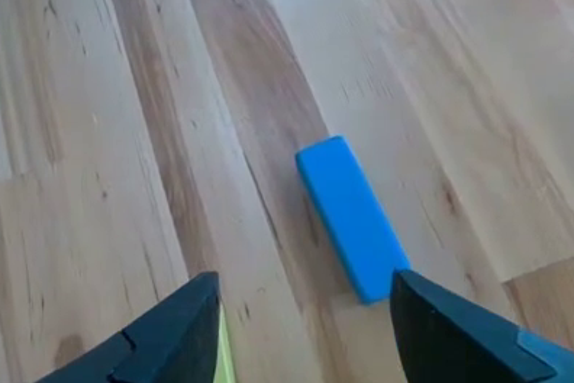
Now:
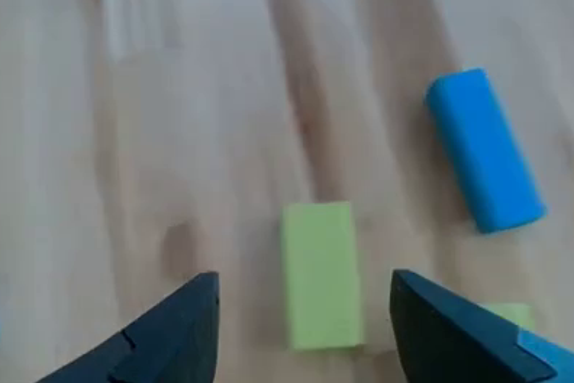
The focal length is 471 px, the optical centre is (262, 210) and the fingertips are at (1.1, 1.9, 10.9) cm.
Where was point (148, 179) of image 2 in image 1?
[38, 295]
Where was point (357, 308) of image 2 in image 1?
out of view
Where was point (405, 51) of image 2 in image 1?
[276, 128]
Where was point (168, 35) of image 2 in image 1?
[49, 150]
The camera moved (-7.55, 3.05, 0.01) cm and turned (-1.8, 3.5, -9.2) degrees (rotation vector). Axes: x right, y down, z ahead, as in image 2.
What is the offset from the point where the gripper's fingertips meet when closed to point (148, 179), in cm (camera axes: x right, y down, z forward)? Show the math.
Match in image 1: (38, 295)
Lens distortion: small
Without the rotation = (38, 295) rotated by (1.8, -3.5, 9.2) degrees = (-7, 242)
Parallax in x = -7 - 148 = -155 px
Pixels from centre = -7 - 262 = -269 px
Depth = (focal length * move right - pixels from centre * move ahead) / parallax = (471 * (-7.55) - (-269) * 0.01) / (-155) = (-3556.05 - (-2.69)) / (-155) = -3553.36 / (-155) = 22.9 cm
Right of the camera = (x - centre x) * depth / focal length = (148 - 262) * 22.9 / 471 = -5.5 cm
Down from the camera = (y - centre y) * depth / focal length = (179 - 210) * 22.9 / 471 = -1.5 cm
Offset = (right, down, depth) - fingertips = (-5.5, -1.5, 22.9) - (1.1, 1.9, 10.9) = (-6.6, -3.4, 12.0) cm
Would the fingertips close on that exact spot? no
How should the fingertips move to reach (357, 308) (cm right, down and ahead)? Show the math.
Match in image 1: out of view, so can't triangulate
Depth ≈ 19.3 cm
Right of the camera = (x - centre x) * depth / focal length = (357 - 262) * 19.3 / 471 = 3.9 cm
Down from the camera = (y - centre y) * depth / focal length = (308 - 210) * 19.3 / 471 = 4.0 cm
Offset = (right, down, depth) - fingertips = (3.9, 4.0, 19.3) - (1.1, 1.9, 10.9) = (2.8, 2.1, 8.4) cm
Would the fingertips close on that exact spot? no
